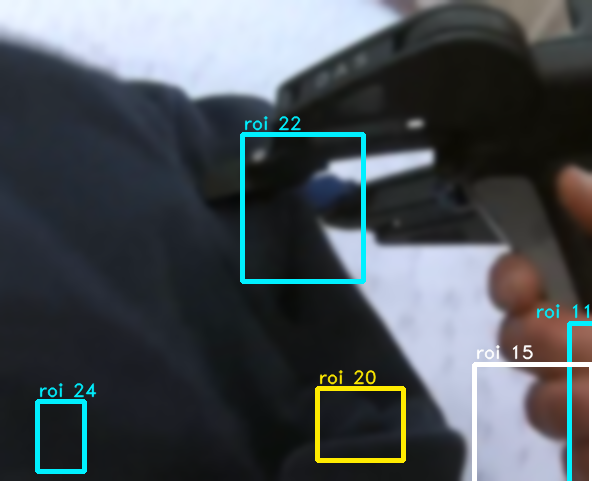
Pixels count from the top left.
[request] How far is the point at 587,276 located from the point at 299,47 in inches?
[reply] 25.2
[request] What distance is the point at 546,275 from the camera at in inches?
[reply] 6.0
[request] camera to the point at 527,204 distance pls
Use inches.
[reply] 6.2
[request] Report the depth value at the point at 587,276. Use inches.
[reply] 5.8
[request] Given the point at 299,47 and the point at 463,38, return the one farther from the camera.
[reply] point at 299,47
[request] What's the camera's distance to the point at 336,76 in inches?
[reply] 6.2
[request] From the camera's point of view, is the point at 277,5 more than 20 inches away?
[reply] yes
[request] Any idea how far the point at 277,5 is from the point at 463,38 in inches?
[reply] 33.9
